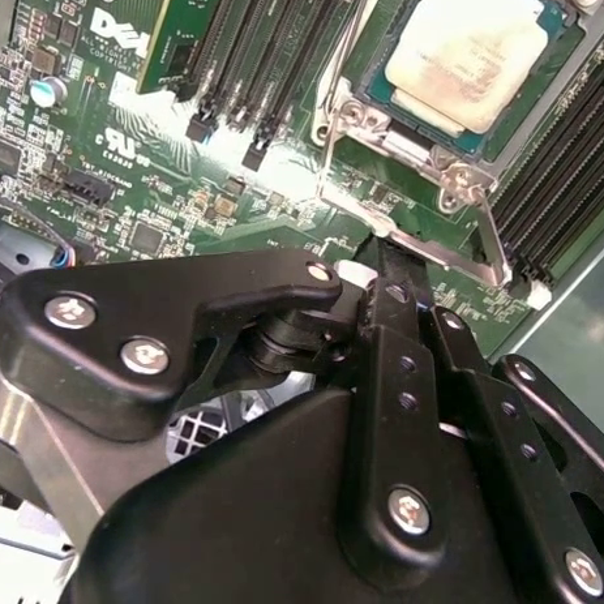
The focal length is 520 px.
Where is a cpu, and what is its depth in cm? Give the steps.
Pixel: (468, 63)
Edges: (411, 17), (522, 83)
Span in pixels = √((522 - 411)² + (83 - 17)²) = 129 px
Actual span ≈ 4.3 cm
Depth = focal length × actual span / span in pixels = 520 × 4.3 / 129 = 17.3 cm
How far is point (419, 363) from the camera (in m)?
0.096
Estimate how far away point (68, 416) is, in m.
0.067
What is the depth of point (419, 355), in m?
0.099
